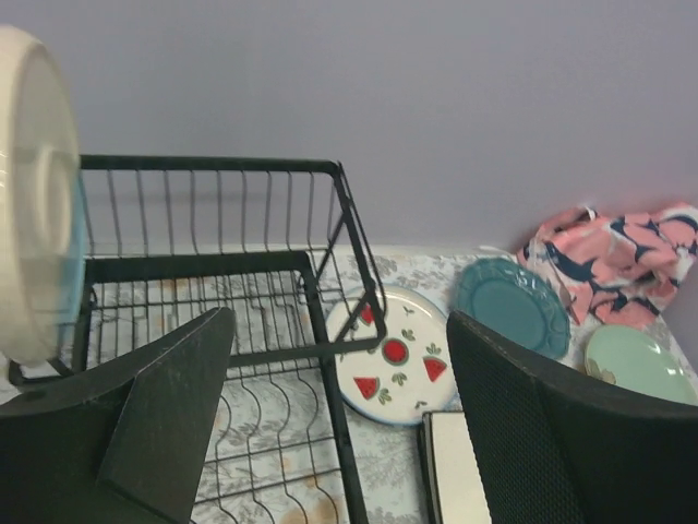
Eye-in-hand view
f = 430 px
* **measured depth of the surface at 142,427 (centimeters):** 8.4
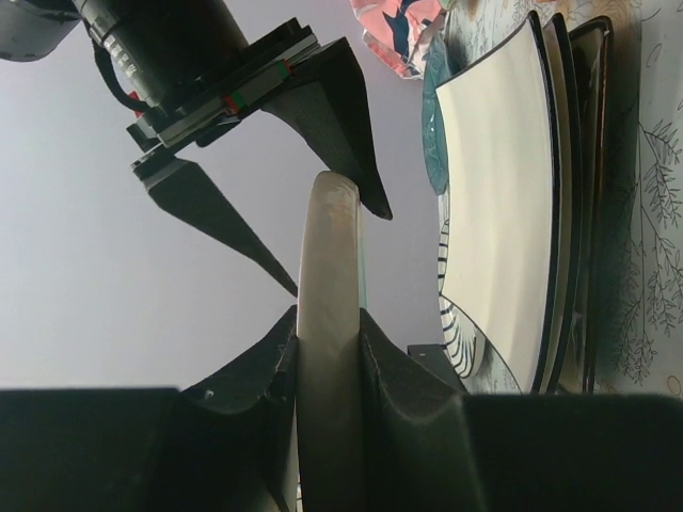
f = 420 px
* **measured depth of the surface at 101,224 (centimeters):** 75.5
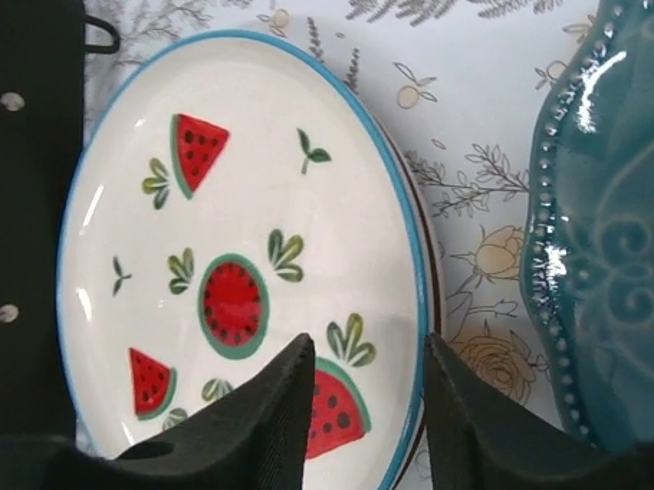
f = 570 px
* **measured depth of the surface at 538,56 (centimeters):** 17.0
